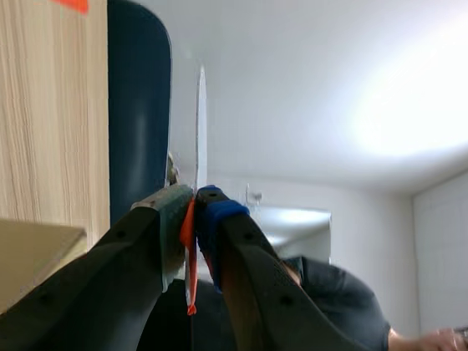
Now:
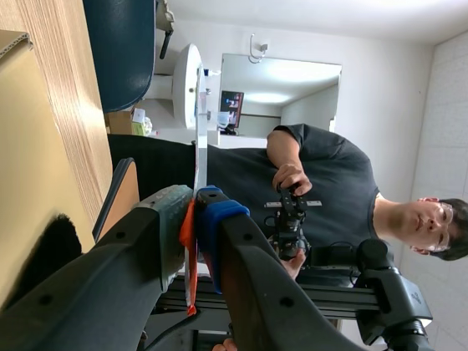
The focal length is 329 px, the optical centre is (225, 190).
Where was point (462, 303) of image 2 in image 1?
out of view
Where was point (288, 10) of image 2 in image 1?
[279, 166]
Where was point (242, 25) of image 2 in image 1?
[239, 177]
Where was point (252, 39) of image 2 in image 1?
[248, 189]
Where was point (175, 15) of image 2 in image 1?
[180, 170]
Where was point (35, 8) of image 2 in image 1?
[75, 185]
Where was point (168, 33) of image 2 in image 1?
[172, 183]
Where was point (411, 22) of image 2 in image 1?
[387, 177]
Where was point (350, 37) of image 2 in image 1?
[336, 188]
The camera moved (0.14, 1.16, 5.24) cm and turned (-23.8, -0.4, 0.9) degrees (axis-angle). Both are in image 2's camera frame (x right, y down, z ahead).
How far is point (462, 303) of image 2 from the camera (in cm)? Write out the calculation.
In image 1: out of view, so can't triangulate
Depth by eye ≈ 193.4 cm
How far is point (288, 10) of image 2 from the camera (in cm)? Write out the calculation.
In image 1: (279, 166)
Lens distortion: small
With the camera's turn undone = (279, 166) rotated by (23.8, 0.4, -0.9) degrees = (287, 14)
Parallax in y = 14 − 10 = 4 px, too small to triangulate
Depth by eye ≈ 201.8 cm
